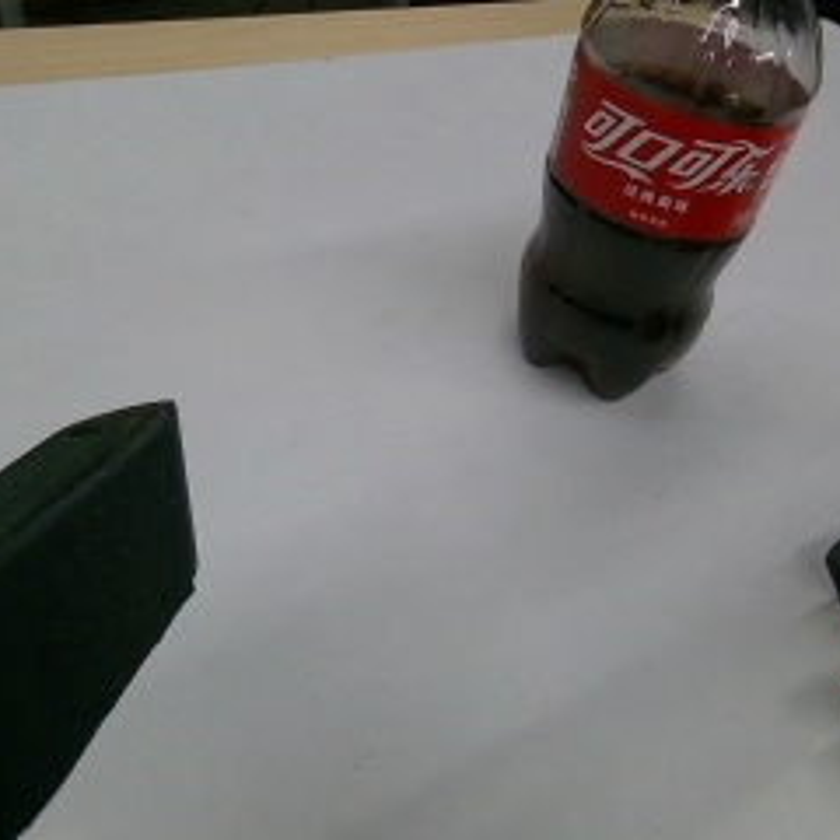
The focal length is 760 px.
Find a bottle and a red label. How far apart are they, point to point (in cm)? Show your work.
Bottle: at (694, 75), depth ≈ 17.5 cm
Red label: at (670, 169), depth ≈ 18.6 cm
Gap in the image plane ≈ 1.9 cm
Depth gap = 18.6 − 17.5 = 1.1 cm
Straight-line distance = √(gap in the image plane² + depth gap²) = √(1.9² + 1.1²) = 2.2 cm
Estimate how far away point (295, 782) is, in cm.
15.9
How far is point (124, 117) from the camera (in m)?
0.307
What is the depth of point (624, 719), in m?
0.181
